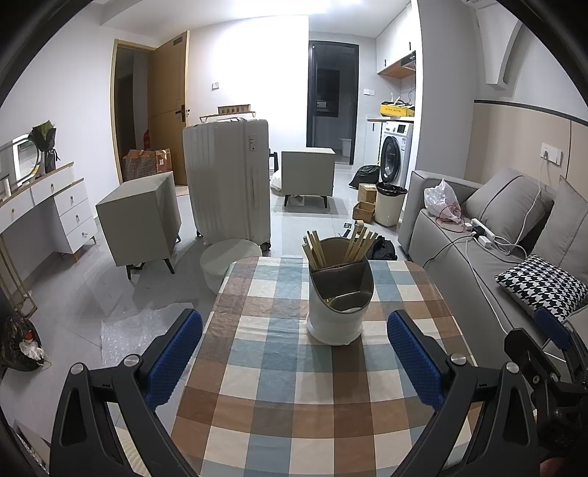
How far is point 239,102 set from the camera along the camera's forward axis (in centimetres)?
234.2

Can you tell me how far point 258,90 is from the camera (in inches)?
88.83

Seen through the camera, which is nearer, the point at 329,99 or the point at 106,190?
the point at 106,190

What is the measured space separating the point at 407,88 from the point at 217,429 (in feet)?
12.07

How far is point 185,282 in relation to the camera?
1050 mm

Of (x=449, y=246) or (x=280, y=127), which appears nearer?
(x=449, y=246)

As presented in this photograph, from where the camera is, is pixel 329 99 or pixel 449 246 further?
pixel 329 99

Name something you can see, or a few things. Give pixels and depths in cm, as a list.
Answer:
- holder (338, 302): 36.4 cm

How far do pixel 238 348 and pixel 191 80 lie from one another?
322.1 centimetres

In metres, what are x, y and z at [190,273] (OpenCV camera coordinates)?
(-0.543, 0.123, 1.116)

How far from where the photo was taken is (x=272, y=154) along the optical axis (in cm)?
234.3

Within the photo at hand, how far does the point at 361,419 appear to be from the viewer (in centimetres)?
27.6

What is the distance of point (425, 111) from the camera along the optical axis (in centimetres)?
123.4

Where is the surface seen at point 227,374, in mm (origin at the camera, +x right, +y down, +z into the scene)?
(-117, 220, 347)

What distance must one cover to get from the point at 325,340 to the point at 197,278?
87.9cm

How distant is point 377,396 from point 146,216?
109.0 centimetres

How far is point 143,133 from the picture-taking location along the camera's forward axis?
8.132 ft

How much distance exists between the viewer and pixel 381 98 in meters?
2.66
